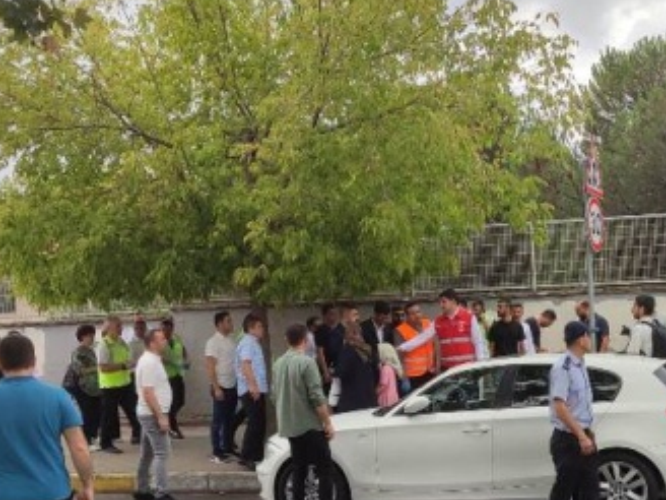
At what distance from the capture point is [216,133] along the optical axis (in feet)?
37.1

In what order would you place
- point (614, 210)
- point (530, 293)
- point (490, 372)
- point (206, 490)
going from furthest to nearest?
point (614, 210)
point (530, 293)
point (206, 490)
point (490, 372)

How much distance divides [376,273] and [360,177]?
1.82 m

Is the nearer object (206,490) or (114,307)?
(206,490)

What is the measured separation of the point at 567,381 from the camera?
24.9 feet

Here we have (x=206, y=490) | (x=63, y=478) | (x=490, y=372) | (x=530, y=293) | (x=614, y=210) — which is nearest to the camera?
(x=63, y=478)

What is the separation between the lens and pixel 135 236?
39.4 feet

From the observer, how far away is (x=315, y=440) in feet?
29.3

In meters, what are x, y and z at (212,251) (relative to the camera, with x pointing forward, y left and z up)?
(12.14, 1.31, -0.01)

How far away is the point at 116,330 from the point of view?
14.3m

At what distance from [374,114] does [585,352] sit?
4.12 m

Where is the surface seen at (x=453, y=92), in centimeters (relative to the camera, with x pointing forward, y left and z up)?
(1130, -126, 165)

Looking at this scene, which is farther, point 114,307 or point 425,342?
point 114,307

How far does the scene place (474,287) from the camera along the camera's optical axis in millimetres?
16891

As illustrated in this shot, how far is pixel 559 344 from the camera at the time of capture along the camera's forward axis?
16099 mm

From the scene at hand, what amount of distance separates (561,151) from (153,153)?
16.0 ft

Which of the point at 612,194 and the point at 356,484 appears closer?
the point at 356,484

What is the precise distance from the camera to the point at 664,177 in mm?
27979

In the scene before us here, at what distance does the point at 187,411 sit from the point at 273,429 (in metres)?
4.28

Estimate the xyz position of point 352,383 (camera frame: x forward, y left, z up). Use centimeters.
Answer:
(1084, -20, -131)

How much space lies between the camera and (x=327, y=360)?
13.5 meters

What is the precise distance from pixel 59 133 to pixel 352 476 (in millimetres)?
5066

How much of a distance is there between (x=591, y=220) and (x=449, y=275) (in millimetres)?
4564
